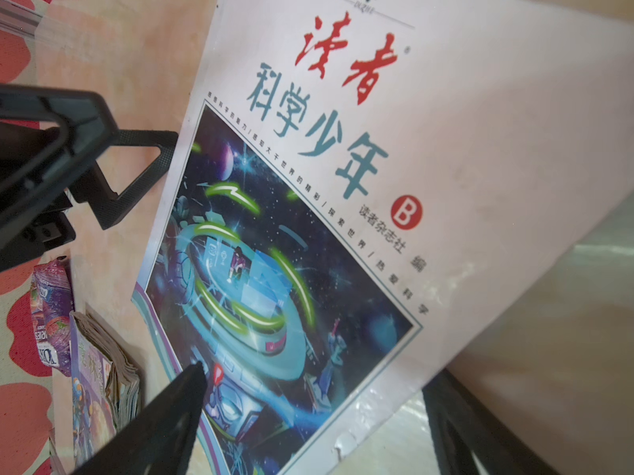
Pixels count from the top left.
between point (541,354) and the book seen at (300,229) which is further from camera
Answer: The book seen at (300,229), it's more distant.
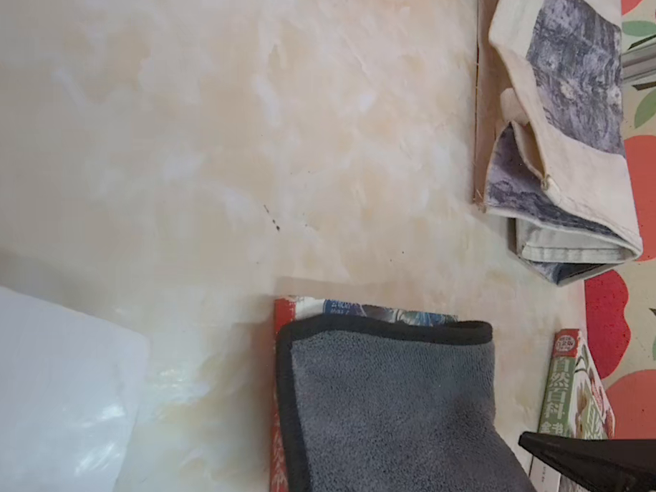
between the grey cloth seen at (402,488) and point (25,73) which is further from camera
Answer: The grey cloth seen at (402,488), it's more distant.
